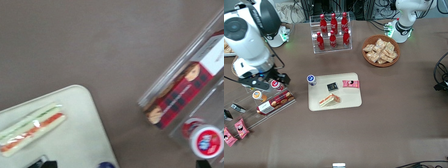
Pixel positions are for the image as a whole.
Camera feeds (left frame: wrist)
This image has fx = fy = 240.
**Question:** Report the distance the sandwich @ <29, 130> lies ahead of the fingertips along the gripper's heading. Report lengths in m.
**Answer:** 0.312 meters

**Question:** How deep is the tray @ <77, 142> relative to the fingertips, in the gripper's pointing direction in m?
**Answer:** 0.377 meters

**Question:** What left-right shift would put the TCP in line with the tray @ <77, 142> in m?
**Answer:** 0.147 meters to the left

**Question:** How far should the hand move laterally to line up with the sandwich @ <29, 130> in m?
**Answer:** 0.226 meters to the left

